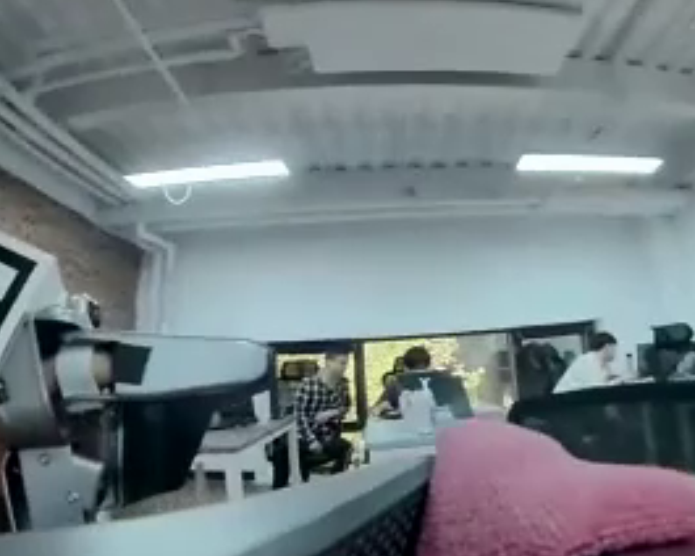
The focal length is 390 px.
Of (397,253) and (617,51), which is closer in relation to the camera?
(617,51)

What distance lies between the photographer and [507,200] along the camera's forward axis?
3159 millimetres

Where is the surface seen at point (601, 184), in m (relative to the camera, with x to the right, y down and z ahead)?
(2.292, -0.876, 3.077)

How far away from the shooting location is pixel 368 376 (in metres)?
3.894

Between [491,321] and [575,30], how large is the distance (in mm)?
2810

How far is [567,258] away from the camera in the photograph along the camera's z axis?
3.690 meters

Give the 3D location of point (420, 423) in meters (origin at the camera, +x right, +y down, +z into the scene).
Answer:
(0.288, 0.614, 1.596)

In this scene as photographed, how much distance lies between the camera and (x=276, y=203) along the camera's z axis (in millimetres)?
3461

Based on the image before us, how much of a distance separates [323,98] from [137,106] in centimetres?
115.3

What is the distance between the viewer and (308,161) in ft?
12.039

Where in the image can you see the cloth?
(523, 533)

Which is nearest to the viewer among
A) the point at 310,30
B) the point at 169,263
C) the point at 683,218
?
the point at 310,30

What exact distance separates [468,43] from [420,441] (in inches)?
73.89

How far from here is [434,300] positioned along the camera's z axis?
3856 millimetres

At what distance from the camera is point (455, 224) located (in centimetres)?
391.7

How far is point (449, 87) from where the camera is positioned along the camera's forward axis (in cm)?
210.8

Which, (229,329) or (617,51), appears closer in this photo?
(617,51)

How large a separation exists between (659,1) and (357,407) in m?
4.053
